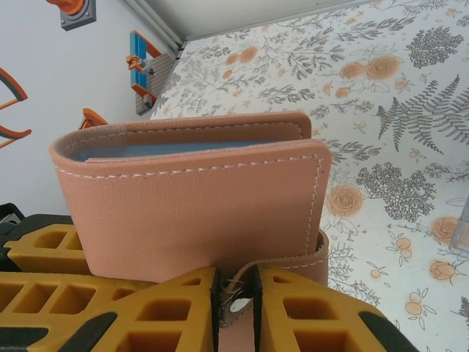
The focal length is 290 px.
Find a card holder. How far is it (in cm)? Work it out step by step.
Location: (157, 216)
Edges: (64, 197), (324, 197)
Apparent size = 324 - 64 = 260 px
Actual size ≈ 6.8 cm
Depth = focal length · actual size / apparent size = 290 · 6.8 / 260 = 7.6 cm
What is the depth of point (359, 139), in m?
0.37
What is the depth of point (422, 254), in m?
0.28
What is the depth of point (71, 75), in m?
0.61
